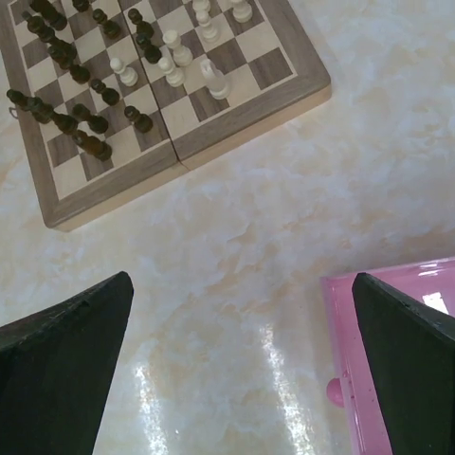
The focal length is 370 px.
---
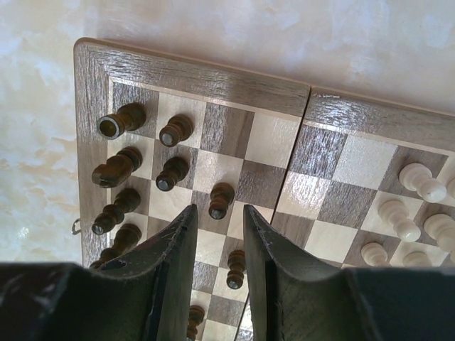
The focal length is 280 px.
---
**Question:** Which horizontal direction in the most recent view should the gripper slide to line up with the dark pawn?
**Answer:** Left

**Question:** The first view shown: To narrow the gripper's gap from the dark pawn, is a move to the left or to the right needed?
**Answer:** Left

